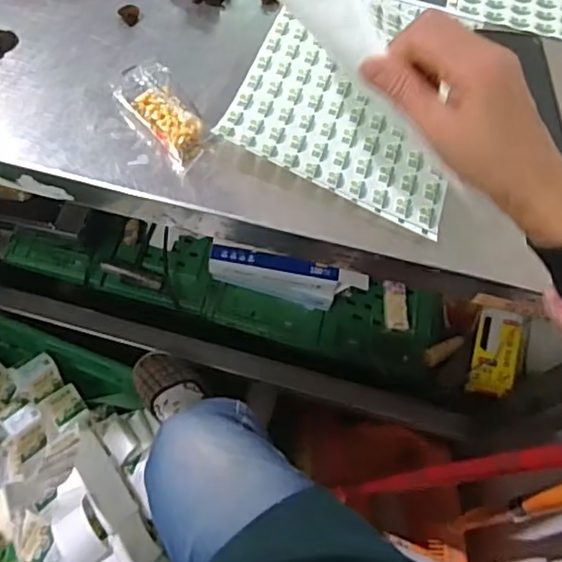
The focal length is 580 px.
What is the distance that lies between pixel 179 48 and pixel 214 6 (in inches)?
2.84

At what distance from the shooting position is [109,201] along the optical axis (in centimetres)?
52.3

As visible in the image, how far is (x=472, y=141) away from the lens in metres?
0.32

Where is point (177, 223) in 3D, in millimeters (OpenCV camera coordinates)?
(-97, -59, 534)

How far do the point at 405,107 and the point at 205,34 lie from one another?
1.069 ft

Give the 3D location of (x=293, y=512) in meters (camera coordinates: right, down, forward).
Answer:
(0.006, 0.170, 0.531)

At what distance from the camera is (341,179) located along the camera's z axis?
1.673ft

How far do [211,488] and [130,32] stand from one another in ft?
1.41

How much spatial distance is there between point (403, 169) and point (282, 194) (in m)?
0.11

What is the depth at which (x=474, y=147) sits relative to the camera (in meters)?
0.32

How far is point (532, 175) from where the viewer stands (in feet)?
1.05

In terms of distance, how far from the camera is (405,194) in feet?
1.70

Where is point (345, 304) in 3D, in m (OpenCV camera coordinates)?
(0.110, 0.021, 1.098)

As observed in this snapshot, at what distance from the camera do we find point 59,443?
103.3cm

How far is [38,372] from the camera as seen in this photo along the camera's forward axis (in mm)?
1102

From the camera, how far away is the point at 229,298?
1.07 metres
